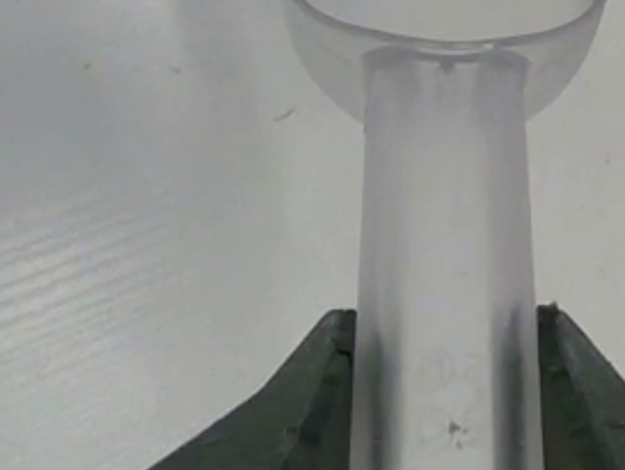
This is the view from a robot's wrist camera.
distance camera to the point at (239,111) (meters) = 0.293
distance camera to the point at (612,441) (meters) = 0.090
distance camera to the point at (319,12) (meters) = 0.159
